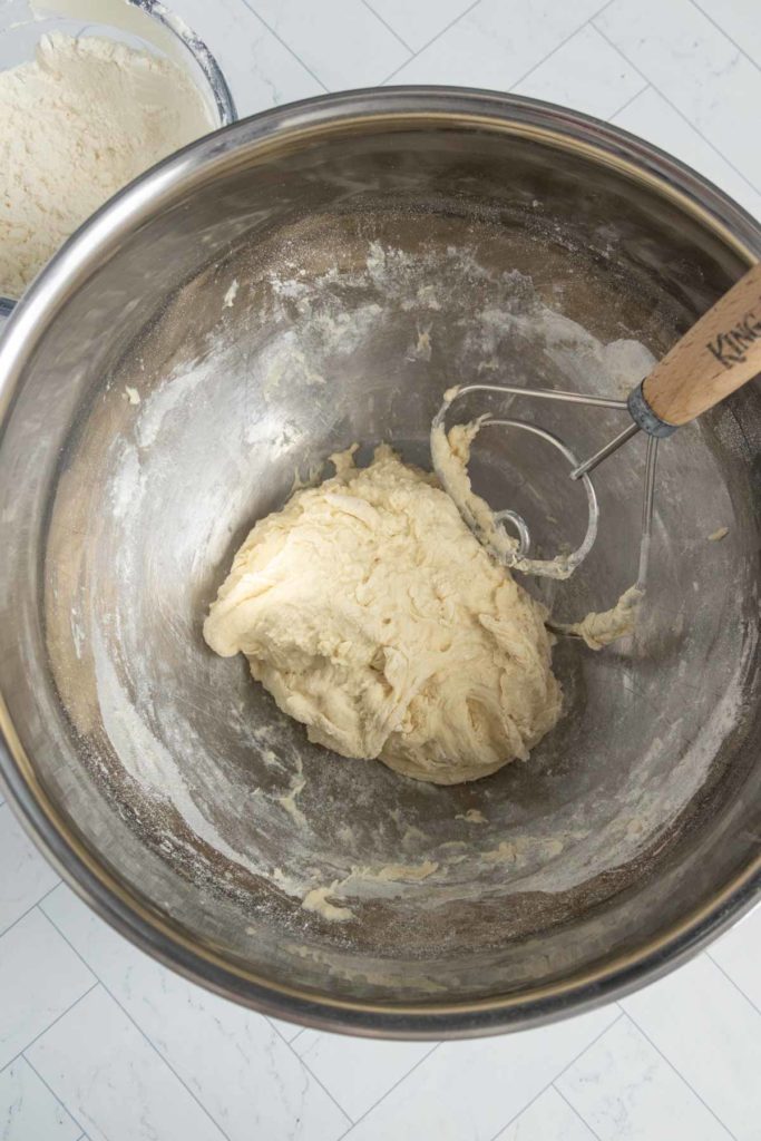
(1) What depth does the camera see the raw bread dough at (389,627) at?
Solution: About 49.9cm
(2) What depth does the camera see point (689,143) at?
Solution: About 57.2cm
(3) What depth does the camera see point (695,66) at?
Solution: About 57.3cm
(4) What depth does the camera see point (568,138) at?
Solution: About 43.2cm
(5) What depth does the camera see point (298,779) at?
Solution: About 50.9cm
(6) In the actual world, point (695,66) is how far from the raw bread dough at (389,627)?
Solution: About 28.5cm
